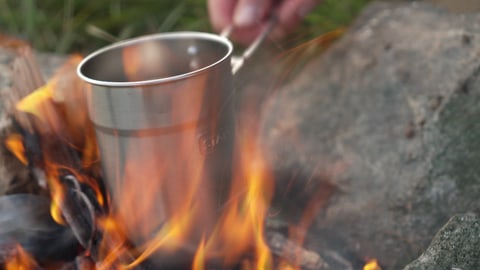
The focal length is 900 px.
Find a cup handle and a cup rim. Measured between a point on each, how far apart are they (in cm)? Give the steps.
Cup handle: pixel (252, 46), depth ≈ 63.1 cm
Cup rim: pixel (147, 39), depth ≈ 56.0 cm
Difference in the image plane ≈ 6.6 cm
Depth difference = 63.1 − 56.0 = 7.1 cm
Distance = √(difference in the image plane² + depth difference²) = √(6.6² + 7.1²) = 9.7 cm
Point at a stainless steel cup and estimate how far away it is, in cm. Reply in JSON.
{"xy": [167, 129], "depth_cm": 49.8}
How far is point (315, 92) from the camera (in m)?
0.72
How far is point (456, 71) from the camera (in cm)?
63.7
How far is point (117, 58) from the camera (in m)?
0.56
